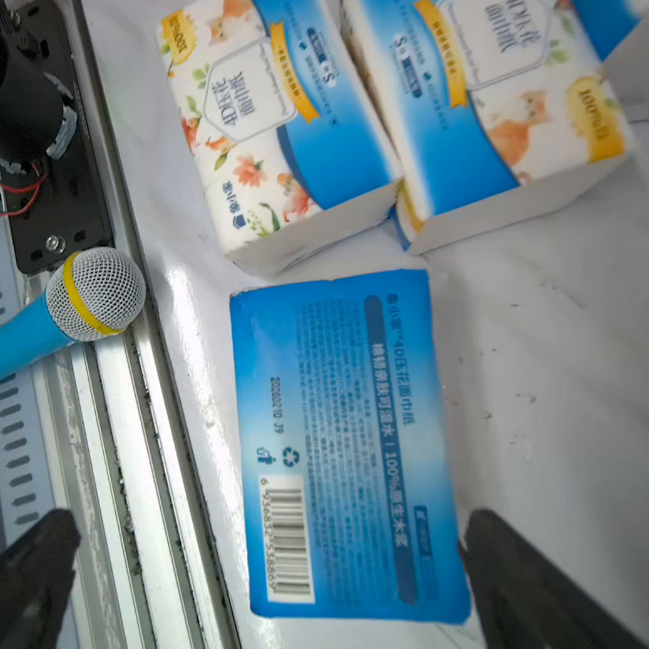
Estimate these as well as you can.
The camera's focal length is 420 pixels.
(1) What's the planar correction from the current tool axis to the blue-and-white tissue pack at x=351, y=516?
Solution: right by 3.2 cm; down by 6.0 cm
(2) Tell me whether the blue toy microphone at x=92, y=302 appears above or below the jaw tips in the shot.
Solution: above
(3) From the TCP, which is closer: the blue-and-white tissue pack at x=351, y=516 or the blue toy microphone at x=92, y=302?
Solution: the blue-and-white tissue pack
